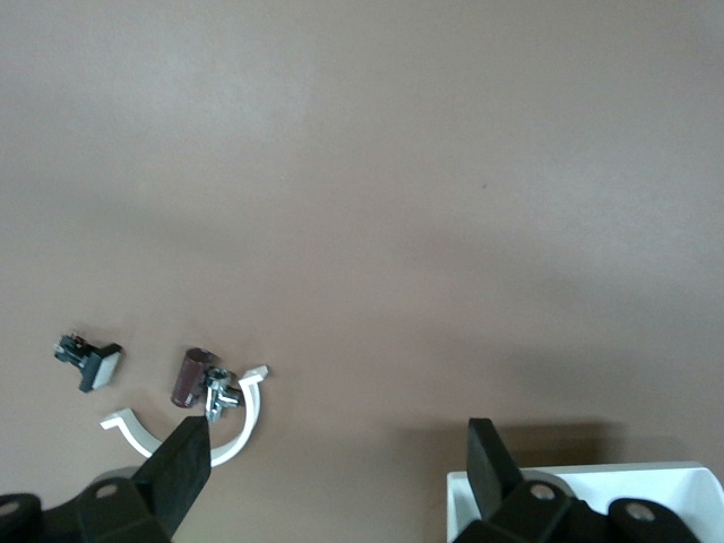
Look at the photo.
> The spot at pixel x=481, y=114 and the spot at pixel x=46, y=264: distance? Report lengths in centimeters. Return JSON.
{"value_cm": 48.2}
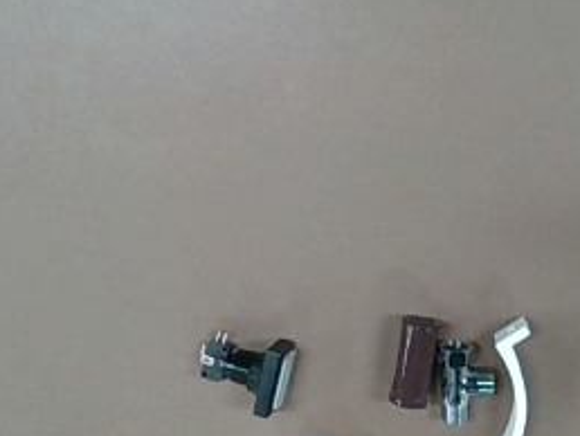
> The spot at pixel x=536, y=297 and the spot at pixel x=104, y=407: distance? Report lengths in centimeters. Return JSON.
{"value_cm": 32.8}
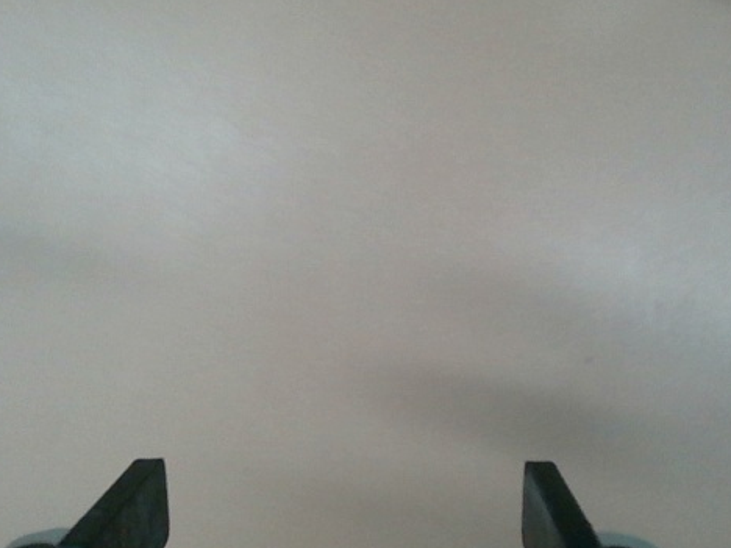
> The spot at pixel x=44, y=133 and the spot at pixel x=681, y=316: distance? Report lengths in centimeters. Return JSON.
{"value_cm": 49.4}
